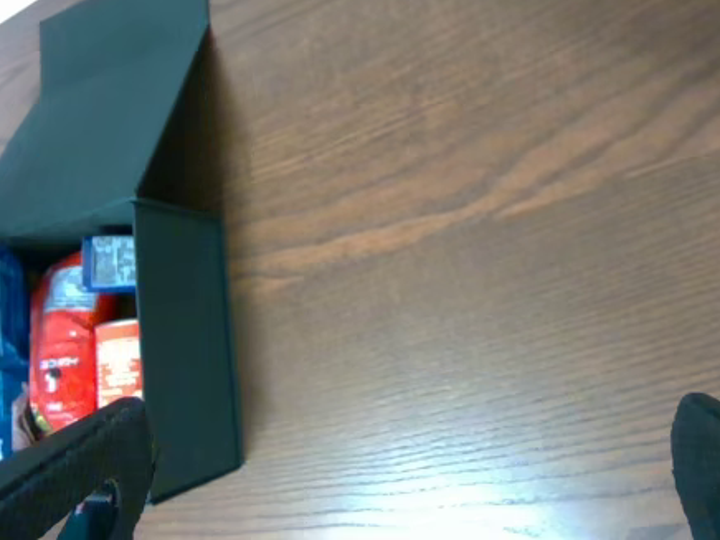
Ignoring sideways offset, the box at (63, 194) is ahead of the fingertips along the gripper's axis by 28 cm.
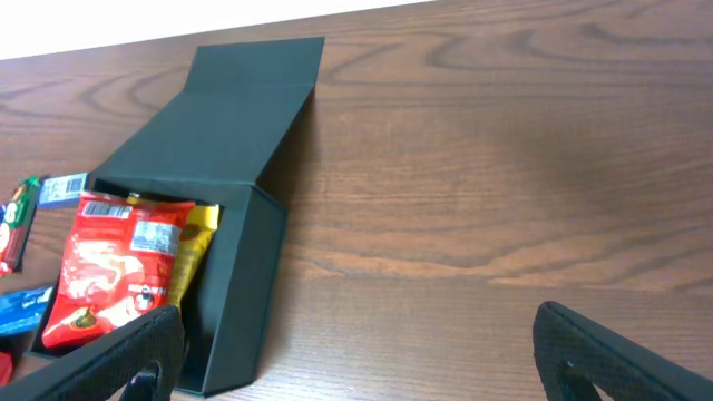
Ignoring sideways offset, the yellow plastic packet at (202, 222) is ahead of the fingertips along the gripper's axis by 29 cm.
